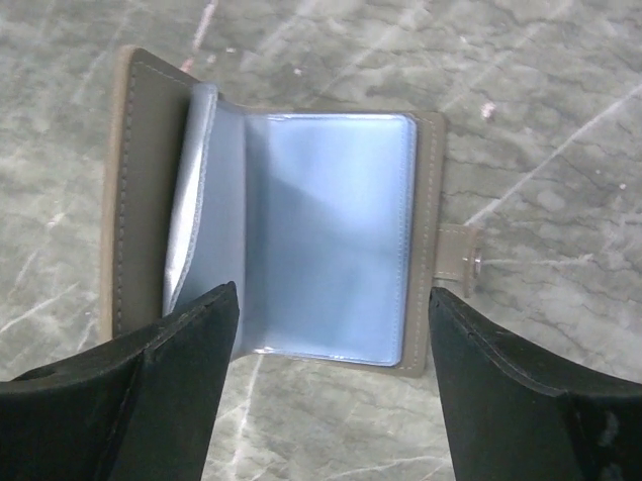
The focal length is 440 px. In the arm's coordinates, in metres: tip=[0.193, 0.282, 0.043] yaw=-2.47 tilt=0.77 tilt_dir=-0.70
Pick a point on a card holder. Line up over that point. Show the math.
Card holder: at (275, 201)
Going straight down, the gripper lands at: (347, 278)
Offset right in the picture ≈ -0.029 m
Offset up in the picture ≈ 0.031 m
Picture right, in the arm's axes = (cos(yaw), sin(yaw)) = (cos(-2.47), sin(-2.47)) = (-0.783, -0.622)
Picture up, in the arm's axes = (-sin(yaw), cos(yaw)) = (0.622, -0.783)
Move = offset right · picture right + offset up · picture up = -0.029 · (-0.783, -0.622) + 0.031 · (0.622, -0.783) = (0.042, -0.006) m
New position = tip + move = (0.193, 0.282) + (0.042, -0.006) = (0.235, 0.276) m
Length of the move = √(0.042² + (-0.006)²) = 0.042 m
Lined up already (within 0.02 m)? 0.042 ≥ 0.02, so no
